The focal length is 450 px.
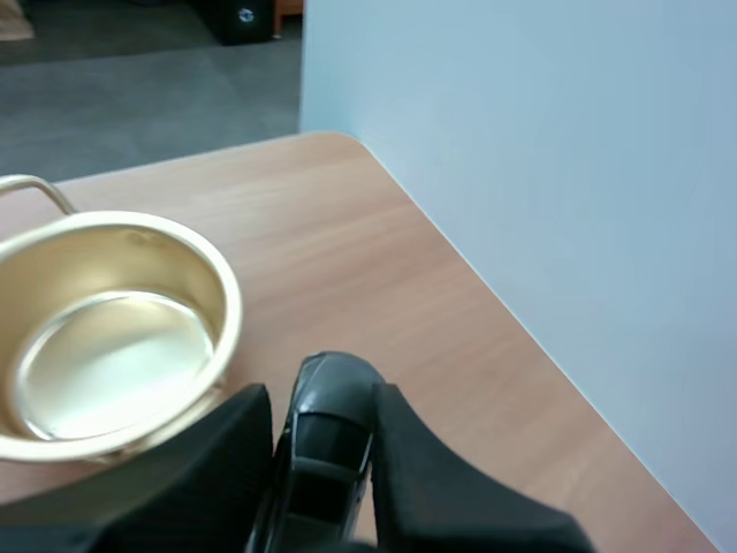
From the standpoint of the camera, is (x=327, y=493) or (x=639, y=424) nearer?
(x=327, y=493)

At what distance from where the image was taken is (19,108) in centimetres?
144.1

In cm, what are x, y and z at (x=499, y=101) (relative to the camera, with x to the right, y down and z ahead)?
(8.8, -12.3, 30.4)

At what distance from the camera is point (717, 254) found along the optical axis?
9.31 inches

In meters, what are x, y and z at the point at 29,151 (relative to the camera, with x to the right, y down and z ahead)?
(-1.038, -0.394, 1.340)

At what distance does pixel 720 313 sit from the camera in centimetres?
24.8

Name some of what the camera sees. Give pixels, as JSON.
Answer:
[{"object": "small black car", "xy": [327, 421]}]

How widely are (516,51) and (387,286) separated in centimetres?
20.0

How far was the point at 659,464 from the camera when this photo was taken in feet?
1.06

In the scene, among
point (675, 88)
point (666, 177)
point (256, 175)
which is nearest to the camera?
point (675, 88)

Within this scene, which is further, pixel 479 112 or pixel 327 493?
pixel 479 112

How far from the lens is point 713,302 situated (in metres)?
0.25

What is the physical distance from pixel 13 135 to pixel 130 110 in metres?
0.35

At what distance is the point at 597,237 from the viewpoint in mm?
289

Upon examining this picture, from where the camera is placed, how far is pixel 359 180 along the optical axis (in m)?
0.46

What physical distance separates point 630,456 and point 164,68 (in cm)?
195.0

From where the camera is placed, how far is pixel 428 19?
321mm

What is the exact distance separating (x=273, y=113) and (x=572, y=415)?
159.4 cm
